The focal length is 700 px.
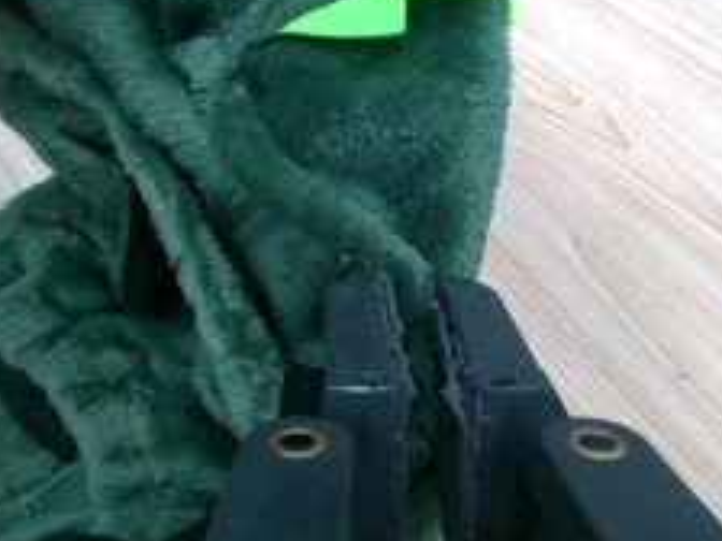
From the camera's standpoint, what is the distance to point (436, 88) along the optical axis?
9.9cm

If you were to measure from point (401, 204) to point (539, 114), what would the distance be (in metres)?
0.193

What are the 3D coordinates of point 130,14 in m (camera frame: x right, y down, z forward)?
(-0.043, -0.048, 0.130)

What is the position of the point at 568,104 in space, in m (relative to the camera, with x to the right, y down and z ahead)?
(0.082, -0.066, 0.280)

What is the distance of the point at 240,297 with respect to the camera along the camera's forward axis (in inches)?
4.64

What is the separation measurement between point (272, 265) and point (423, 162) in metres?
0.032

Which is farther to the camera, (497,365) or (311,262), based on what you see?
(311,262)

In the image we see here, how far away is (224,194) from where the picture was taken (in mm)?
118

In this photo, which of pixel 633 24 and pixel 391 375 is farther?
pixel 633 24

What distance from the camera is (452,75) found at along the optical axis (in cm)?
9.9

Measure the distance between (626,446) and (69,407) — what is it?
139 mm

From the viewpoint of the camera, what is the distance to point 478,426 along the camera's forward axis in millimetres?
75

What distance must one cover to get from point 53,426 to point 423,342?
116 mm

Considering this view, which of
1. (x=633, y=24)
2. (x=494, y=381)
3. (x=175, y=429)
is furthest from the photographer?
(x=633, y=24)

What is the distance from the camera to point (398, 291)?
9.7 centimetres

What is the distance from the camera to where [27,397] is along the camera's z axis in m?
0.173

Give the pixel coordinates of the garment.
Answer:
[149,223]

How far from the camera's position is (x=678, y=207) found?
0.837 ft
